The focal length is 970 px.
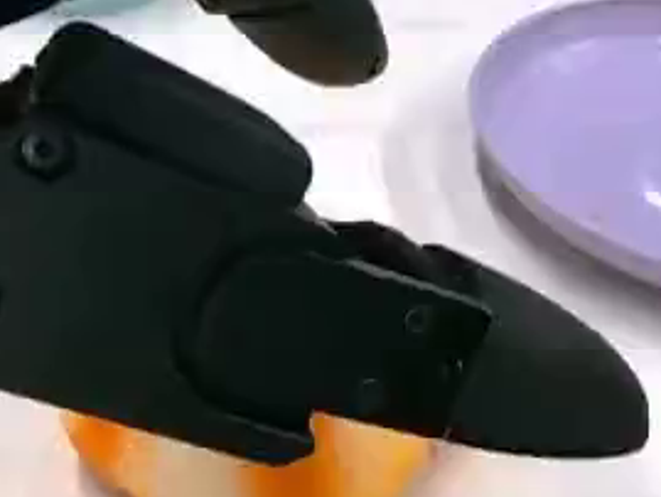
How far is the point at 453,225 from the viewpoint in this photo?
0.330 meters

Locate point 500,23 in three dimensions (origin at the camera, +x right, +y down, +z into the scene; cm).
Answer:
(8.0, -10.7, 44.9)

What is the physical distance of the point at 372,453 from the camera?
228 mm

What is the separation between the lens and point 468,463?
0.254m

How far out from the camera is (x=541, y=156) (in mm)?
352

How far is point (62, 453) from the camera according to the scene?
0.855ft

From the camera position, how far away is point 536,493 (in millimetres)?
246

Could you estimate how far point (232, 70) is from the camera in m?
0.412

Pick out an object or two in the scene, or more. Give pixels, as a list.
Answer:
- loaf (254, 481)

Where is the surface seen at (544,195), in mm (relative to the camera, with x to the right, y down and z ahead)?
(68, -17, 306)

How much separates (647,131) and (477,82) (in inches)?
2.91

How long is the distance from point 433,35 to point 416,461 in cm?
25.0

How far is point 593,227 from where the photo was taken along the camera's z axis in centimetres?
29.0
